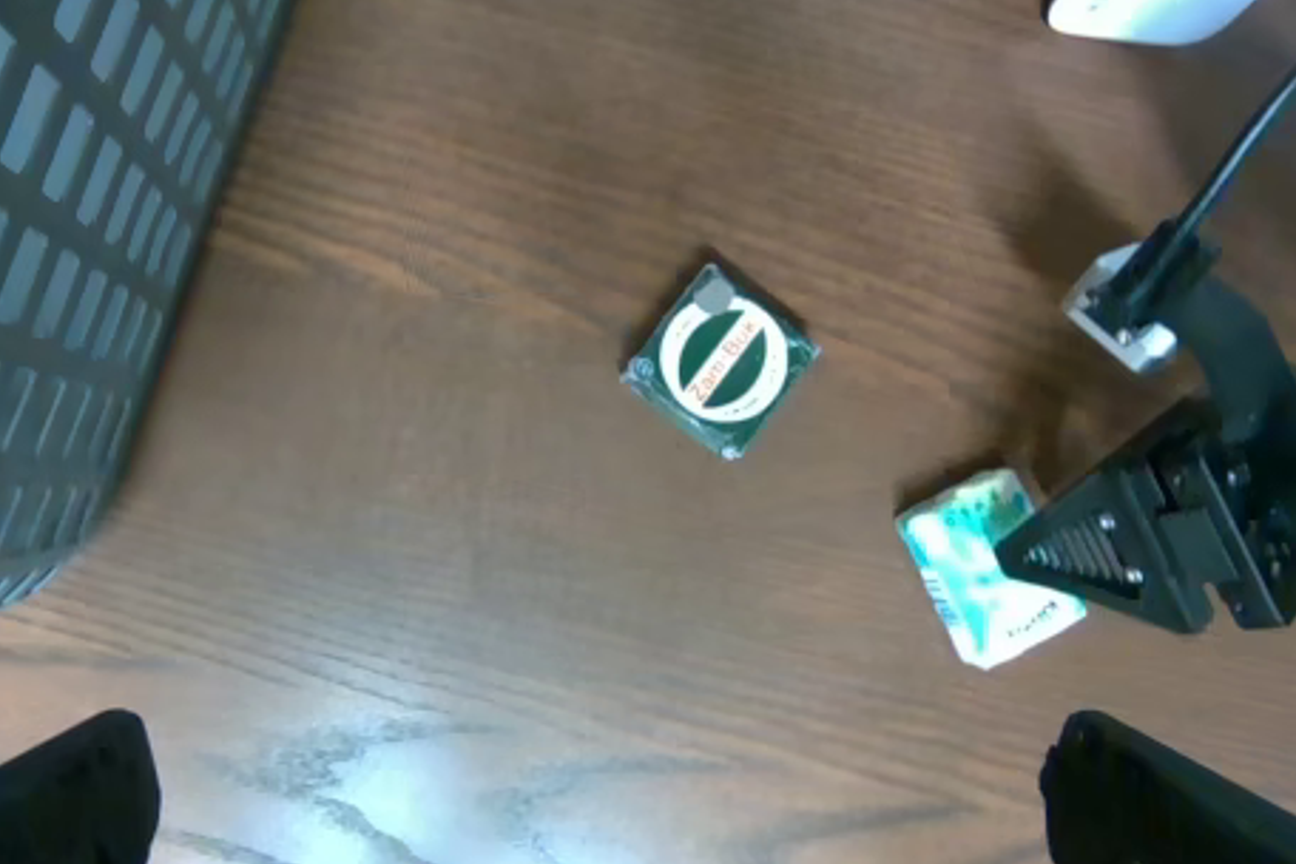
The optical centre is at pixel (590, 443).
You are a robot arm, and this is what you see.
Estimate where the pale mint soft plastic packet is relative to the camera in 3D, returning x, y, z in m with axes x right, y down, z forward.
(0.180, 0.076, 0.401)
